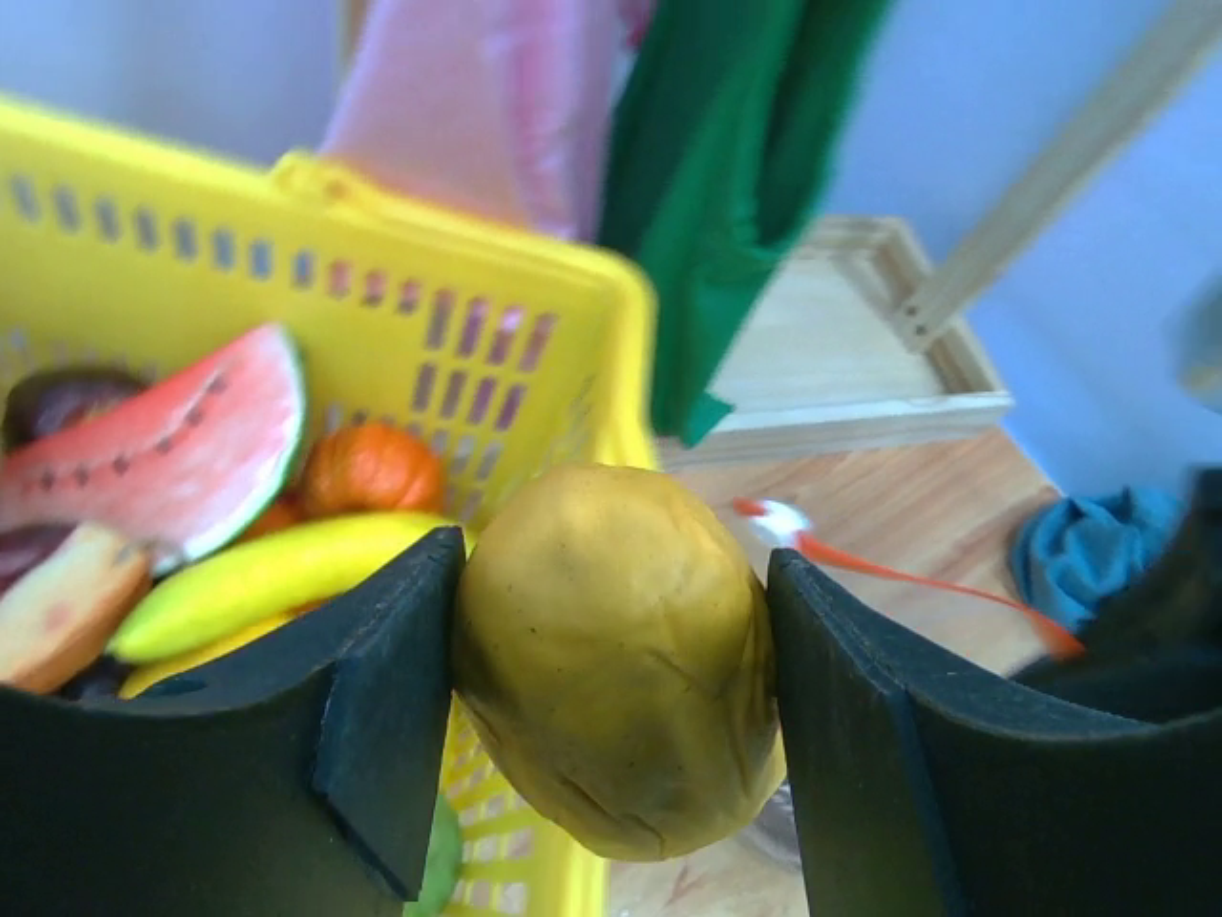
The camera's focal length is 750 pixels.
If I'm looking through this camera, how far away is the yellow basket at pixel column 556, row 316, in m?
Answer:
About 0.341 metres
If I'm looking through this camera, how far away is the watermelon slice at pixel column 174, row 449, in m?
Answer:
About 0.329 metres
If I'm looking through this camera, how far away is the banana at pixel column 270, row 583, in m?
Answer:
About 0.329 metres
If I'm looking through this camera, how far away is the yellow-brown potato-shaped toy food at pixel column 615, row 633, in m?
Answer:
About 0.113 metres
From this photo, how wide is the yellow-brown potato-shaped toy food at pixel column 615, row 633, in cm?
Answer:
About 5.5 centimetres
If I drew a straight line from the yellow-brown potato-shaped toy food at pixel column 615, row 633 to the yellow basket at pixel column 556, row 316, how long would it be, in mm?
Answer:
About 248 millimetres
